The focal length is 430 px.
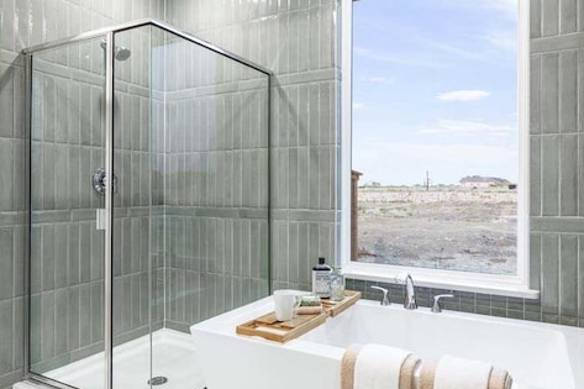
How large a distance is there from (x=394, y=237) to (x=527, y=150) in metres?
0.85

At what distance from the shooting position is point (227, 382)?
1763 millimetres

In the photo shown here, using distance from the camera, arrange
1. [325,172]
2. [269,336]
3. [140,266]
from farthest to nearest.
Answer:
[325,172] → [140,266] → [269,336]

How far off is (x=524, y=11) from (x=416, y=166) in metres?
0.93

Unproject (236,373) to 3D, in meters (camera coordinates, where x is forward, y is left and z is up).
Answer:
(1.74, 0.22, -0.71)

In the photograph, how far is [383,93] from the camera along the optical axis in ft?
8.12

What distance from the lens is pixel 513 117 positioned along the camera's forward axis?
211 centimetres

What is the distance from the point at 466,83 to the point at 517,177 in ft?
1.87

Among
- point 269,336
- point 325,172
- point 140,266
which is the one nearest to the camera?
point 269,336

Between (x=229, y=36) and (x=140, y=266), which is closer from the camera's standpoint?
(x=140, y=266)

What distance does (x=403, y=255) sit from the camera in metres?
2.42

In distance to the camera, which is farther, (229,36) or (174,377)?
(229,36)

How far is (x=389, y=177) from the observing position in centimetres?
246

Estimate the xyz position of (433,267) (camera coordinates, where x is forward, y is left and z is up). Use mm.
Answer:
(2319, -785, -401)

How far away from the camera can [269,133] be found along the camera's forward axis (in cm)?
272

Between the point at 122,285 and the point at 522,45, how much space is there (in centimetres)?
227

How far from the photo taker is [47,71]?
7.89 feet

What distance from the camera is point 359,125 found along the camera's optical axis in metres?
2.55

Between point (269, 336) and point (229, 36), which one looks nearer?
point (269, 336)

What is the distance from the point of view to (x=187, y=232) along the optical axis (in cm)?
226

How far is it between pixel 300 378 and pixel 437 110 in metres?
1.56

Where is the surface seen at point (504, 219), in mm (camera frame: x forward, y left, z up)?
(2136, -1095, -127)

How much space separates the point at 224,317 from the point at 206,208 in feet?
2.22
